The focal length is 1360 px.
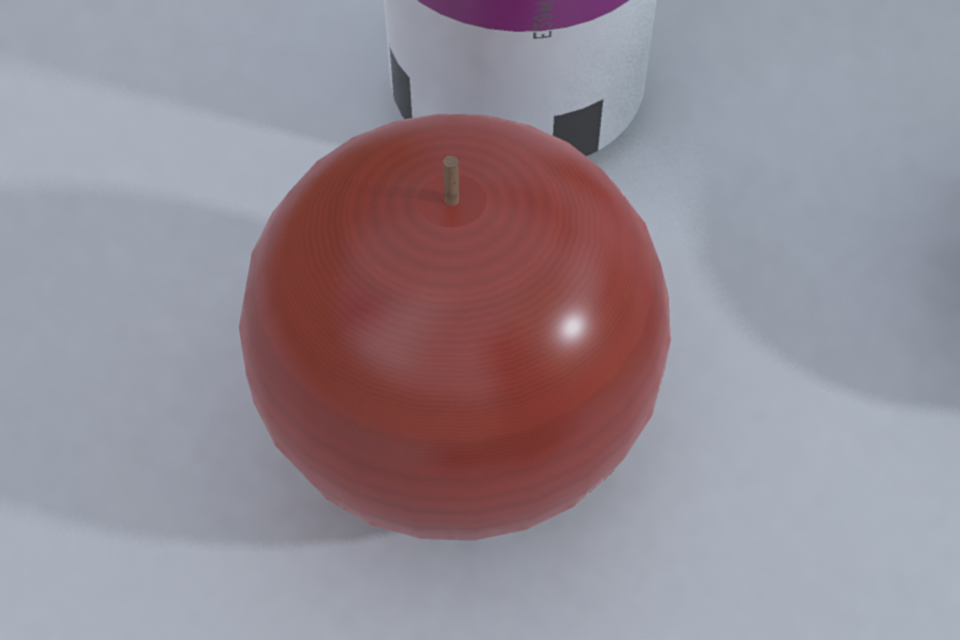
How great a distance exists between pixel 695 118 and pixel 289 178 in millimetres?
106

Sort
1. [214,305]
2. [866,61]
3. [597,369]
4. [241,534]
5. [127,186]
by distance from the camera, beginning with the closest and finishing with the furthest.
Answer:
[597,369] → [241,534] → [214,305] → [127,186] → [866,61]

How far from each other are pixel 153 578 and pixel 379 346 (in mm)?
87

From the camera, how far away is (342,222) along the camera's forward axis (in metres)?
0.238

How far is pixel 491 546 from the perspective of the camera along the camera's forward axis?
28.4 cm

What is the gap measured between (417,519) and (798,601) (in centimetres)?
8.5

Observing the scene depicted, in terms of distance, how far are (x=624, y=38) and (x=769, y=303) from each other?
7.0 cm

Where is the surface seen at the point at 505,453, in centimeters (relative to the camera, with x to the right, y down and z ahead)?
(0.4, 2.3, 23.4)

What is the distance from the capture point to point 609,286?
9.39 inches

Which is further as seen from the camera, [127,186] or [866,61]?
[866,61]

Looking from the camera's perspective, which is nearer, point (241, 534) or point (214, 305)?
point (241, 534)

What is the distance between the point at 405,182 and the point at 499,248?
2.2cm

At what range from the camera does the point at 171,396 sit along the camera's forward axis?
0.305 metres

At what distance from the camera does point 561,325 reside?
232 millimetres

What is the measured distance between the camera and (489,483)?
0.238 meters

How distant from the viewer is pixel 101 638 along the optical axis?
0.894 ft

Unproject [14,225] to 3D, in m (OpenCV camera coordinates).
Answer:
(-0.114, -0.023, 0.333)

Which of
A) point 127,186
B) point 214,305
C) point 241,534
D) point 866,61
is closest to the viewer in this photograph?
point 241,534

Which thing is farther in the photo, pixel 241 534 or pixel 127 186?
pixel 127 186

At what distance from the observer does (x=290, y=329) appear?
238 mm

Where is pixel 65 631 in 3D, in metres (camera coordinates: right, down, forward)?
(-0.084, 0.063, 0.273)

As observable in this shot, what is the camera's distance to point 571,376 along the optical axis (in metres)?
0.233

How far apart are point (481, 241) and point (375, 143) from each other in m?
0.033
